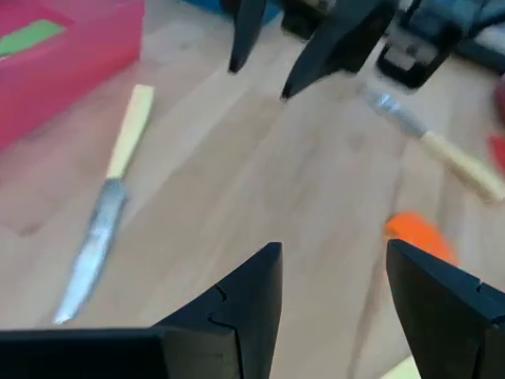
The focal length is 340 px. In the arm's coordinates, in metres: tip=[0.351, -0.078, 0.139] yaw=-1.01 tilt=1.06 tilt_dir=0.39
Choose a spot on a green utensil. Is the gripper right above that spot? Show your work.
Green utensil: pixel (35, 30)
Where the gripper would land: (253, 360)
Offset right in the image ~ -0.254 m
Offset up in the image ~ 0.298 m
Image right, in the arm's axes = (cos(yaw), sin(yaw)) = (cos(-1.01), sin(-1.01)) = (0.532, -0.847)
Image up, in the arm's axes = (-sin(yaw), cos(yaw)) = (0.847, 0.532)
Move = offset right * image right + offset up * image up = -0.254 * (0.532, -0.847) + 0.298 * (0.847, 0.532) = (0.117, 0.374) m
Target = tip + move = (0.351, -0.078) + (0.117, 0.374) = (0.468, 0.296) m
Length of the move = sqrt(0.117**2 + 0.374**2) = 0.392 m
Lined up (within 0.02 m)? 0.392 >= 0.02, so no
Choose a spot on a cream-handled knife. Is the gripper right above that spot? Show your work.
Cream-handled knife: pixel (88, 264)
Where the gripper would land: (253, 360)
Offset right in the image ~ -0.115 m
Offset up in the image ~ 0.051 m
Image right, in the arm's axes = (cos(yaw), sin(yaw)) = (cos(-1.01), sin(-1.01)) = (0.532, -0.847)
Image up, in the arm's axes = (-sin(yaw), cos(yaw)) = (0.847, 0.532)
Move = offset right * image right + offset up * image up = -0.115 * (0.532, -0.847) + 0.051 * (0.847, 0.532) = (-0.018, 0.125) m
Target = tip + move = (0.351, -0.078) + (-0.018, 0.125) = (0.333, 0.047) m
Length of the move = sqrt((-0.018)**2 + 0.125**2) = 0.126 m
Lined up (within 0.02 m)? 0.126 >= 0.02, so no
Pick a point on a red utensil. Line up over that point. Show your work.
Red utensil: pixel (502, 147)
Where the gripper would land: (253, 360)
Offset right in the image ~ 0.287 m
Offset up in the image ~ 0.256 m
Image right, in the arm's axes = (cos(yaw), sin(yaw)) = (cos(-1.01), sin(-1.01)) = (0.532, -0.847)
Image up, in the arm's axes = (-sin(yaw), cos(yaw)) = (0.847, 0.532)
Move = offset right * image right + offset up * image up = 0.287 * (0.532, -0.847) + 0.256 * (0.847, 0.532) = (0.370, -0.107) m
Target = tip + move = (0.351, -0.078) + (0.370, -0.107) = (0.721, -0.185) m
Length of the move = sqrt(0.370**2 + (-0.107)**2) = 0.385 m
Lined up to begin with (within 0.02 m)? 0.385 >= 0.02, so no
